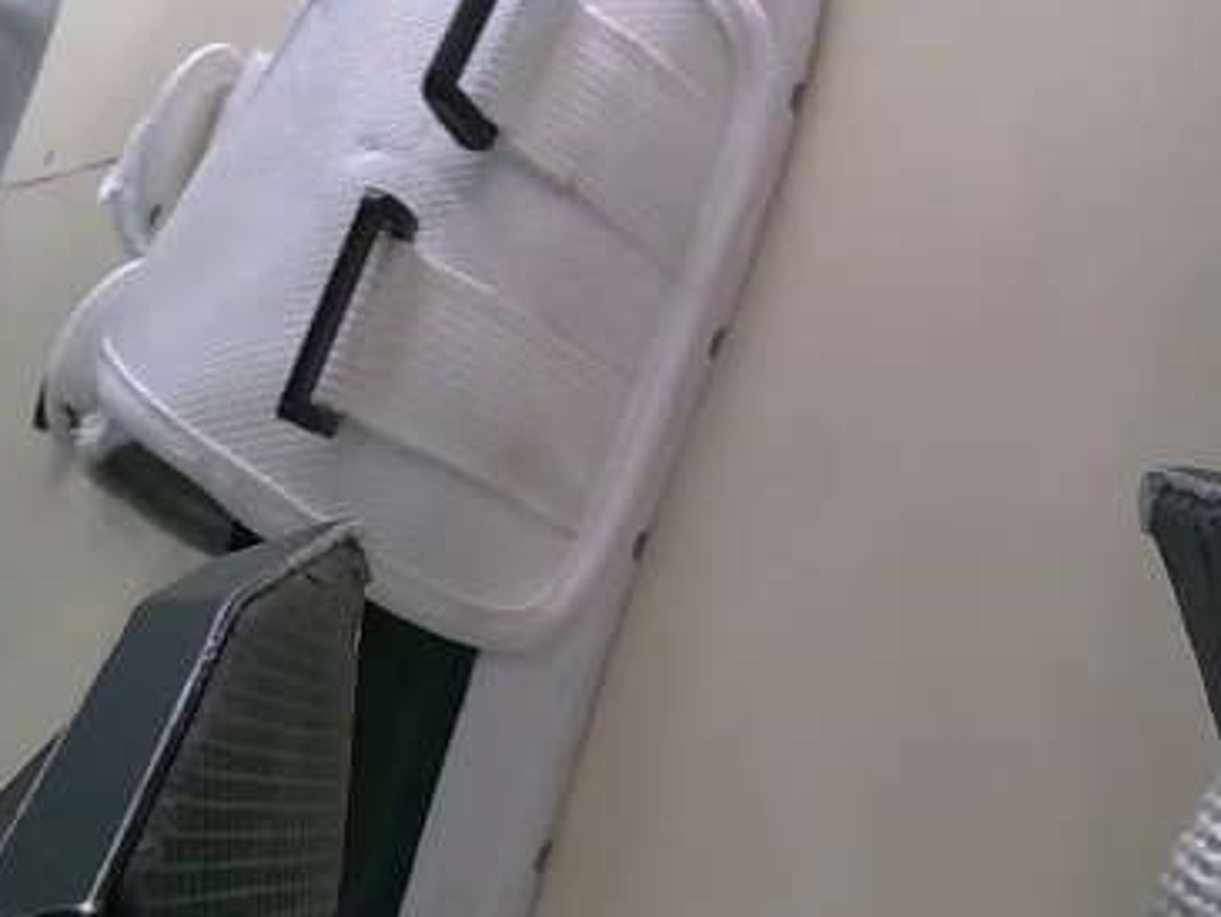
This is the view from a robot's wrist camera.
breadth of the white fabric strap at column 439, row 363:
23 millimetres
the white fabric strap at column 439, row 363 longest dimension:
43 millimetres
